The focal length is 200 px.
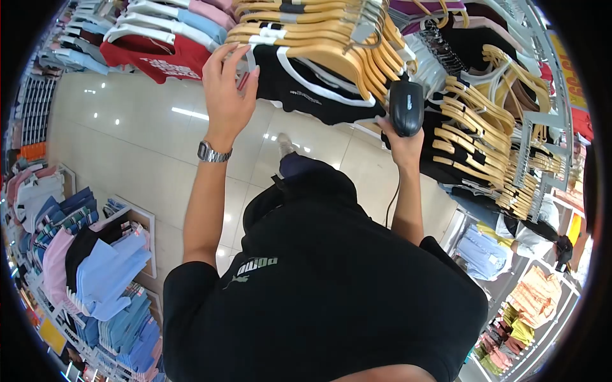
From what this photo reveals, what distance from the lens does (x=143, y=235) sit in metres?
1.012

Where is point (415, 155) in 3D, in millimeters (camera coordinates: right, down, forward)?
(224, -66, 327)

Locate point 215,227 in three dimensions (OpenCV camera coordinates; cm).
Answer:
(-16.8, 7.6, 36.4)

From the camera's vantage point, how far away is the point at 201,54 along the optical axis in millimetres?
324

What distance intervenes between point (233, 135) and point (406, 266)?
0.472 metres

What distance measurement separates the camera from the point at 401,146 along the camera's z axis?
1.064ft

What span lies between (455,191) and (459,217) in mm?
1062

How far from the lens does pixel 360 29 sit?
150mm

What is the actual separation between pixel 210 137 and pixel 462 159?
545mm

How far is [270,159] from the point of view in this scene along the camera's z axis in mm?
1263

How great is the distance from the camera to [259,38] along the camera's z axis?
258mm

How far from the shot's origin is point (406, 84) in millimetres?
276

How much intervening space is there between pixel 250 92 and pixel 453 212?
2.128 metres

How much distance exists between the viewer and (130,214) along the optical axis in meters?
1.144

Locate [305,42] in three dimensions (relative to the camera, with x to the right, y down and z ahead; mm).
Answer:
(9, -225, 236)

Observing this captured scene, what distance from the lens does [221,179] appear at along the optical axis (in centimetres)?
32.8
